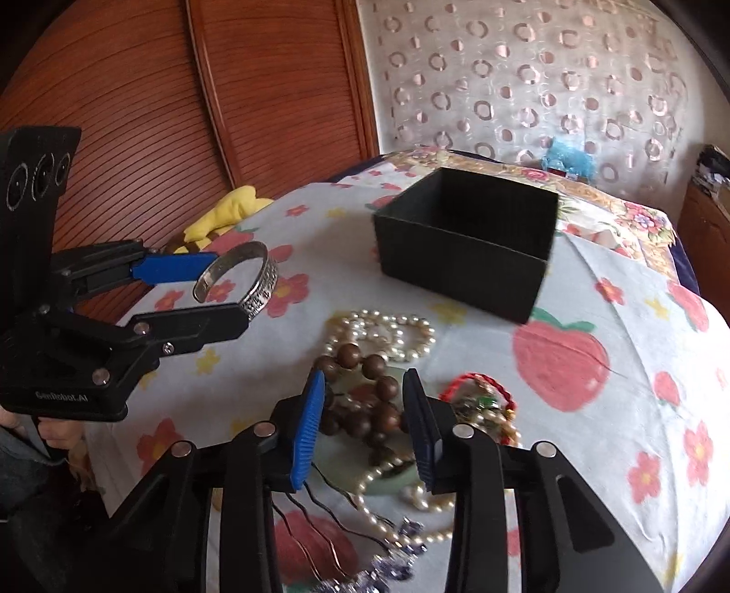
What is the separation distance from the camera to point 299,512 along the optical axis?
0.114m

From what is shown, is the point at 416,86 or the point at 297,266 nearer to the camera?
the point at 297,266

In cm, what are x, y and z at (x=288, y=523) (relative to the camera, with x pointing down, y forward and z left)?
(11.1, 10.9, 3.9)

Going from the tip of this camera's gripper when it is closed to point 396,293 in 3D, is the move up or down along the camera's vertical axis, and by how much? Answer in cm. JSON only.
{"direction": "up", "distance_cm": 4.8}

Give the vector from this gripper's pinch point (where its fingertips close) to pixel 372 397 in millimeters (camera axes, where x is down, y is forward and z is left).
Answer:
(10, 11, -3)

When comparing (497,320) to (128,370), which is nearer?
(128,370)

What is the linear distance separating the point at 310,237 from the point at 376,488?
256 millimetres

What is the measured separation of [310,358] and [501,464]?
145mm

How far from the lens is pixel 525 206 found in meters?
0.223

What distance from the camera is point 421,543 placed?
8.8 cm

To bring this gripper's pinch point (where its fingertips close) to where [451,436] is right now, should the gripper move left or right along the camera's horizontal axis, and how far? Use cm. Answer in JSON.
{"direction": "right", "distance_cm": 2.5}

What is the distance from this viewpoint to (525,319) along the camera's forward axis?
0.561 ft

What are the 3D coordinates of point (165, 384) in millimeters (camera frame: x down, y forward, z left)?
(63, 182, 162)

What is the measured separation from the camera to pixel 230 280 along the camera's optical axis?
0.269 meters

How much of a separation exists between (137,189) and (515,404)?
899 mm

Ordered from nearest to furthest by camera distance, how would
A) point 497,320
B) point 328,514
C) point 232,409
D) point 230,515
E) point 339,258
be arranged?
point 230,515, point 328,514, point 232,409, point 497,320, point 339,258

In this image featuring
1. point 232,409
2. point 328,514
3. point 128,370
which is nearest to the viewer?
point 128,370

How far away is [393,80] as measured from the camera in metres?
1.608

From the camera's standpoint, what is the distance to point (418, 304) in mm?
206

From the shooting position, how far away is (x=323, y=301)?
0.735ft

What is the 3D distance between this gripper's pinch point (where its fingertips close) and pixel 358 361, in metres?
0.015

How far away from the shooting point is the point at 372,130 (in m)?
1.944

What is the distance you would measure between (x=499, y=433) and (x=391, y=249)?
148 millimetres

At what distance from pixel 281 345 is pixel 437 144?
7.121ft

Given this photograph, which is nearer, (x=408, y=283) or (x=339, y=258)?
(x=408, y=283)

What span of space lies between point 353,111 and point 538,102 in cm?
125.6

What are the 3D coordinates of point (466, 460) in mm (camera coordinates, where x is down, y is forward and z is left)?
(42, 65, -28)
